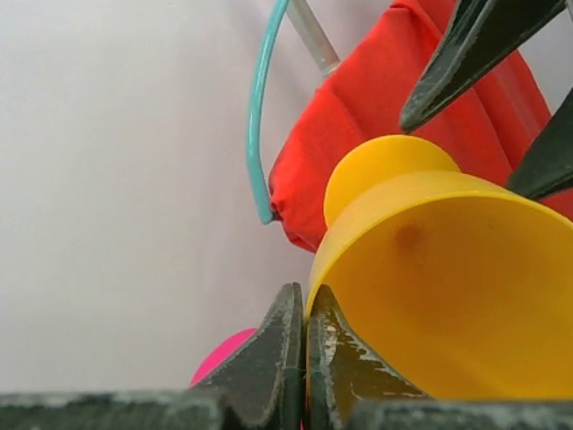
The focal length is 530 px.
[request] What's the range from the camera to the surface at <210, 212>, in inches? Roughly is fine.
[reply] 22 inches
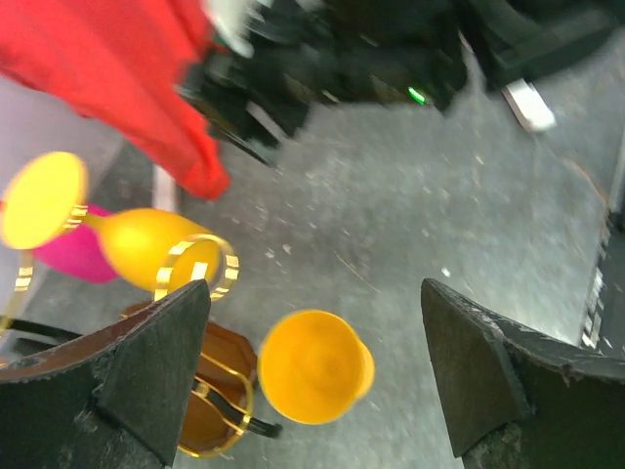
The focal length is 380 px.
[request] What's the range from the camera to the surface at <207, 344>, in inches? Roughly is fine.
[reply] 19 inches
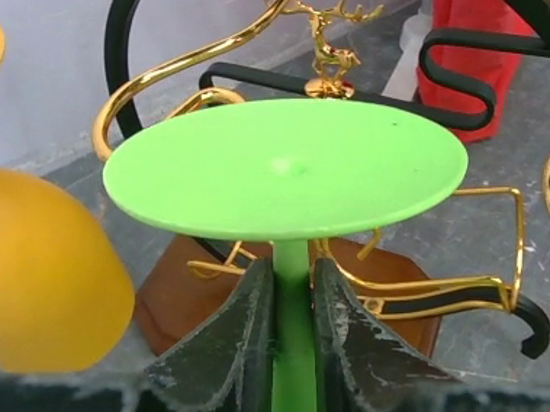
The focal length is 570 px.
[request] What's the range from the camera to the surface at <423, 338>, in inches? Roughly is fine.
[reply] 15 inches
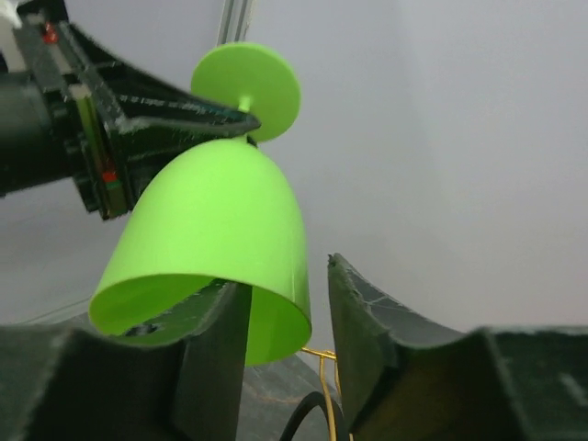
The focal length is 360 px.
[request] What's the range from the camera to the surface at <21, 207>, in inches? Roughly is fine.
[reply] 20 inches
